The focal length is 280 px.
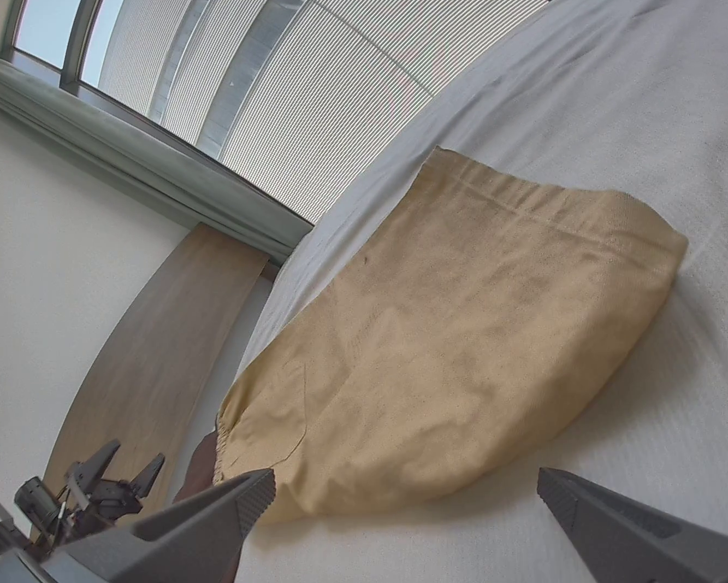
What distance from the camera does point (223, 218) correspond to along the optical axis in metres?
1.252

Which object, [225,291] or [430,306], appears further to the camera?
[225,291]

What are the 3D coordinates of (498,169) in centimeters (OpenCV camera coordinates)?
(11.7, -11.3, 22.9)

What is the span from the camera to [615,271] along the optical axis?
70 millimetres

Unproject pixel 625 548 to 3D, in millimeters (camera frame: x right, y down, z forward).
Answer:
(54, 53, 28)

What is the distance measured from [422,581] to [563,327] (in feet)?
0.440

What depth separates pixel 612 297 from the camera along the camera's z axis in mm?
68

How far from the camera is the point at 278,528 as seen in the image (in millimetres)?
228

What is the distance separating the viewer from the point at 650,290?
0.061 m

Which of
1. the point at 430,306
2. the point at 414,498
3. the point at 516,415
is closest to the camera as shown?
the point at 516,415

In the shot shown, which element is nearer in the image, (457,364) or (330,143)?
(457,364)

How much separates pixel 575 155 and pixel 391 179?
0.375 m

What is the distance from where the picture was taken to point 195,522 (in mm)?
48

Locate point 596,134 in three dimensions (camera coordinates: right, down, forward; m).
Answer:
(0.157, -0.118, 0.147)

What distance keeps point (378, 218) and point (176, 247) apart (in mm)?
1116

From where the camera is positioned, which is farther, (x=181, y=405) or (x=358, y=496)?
(x=181, y=405)

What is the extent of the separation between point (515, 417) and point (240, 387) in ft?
1.246

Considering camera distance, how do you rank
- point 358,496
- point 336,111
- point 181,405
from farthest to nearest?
point 336,111 > point 181,405 > point 358,496

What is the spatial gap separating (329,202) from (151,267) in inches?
33.13

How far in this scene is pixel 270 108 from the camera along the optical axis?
110.3cm

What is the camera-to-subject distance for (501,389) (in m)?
0.098

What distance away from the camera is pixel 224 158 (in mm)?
1268

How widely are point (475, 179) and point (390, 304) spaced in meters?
0.120
